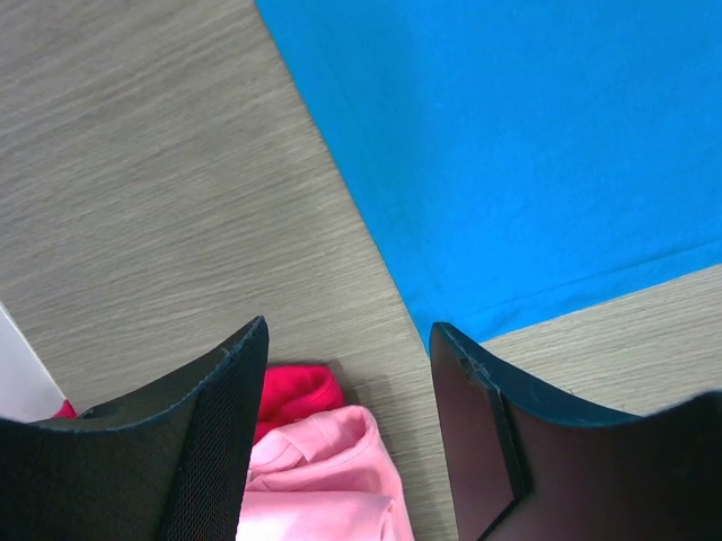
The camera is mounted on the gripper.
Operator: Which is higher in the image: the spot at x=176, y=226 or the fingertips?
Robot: the spot at x=176, y=226
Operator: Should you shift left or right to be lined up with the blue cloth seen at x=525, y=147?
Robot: right
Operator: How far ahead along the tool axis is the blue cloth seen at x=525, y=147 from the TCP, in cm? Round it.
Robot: 11cm
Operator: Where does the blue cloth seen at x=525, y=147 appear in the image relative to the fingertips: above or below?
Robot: above
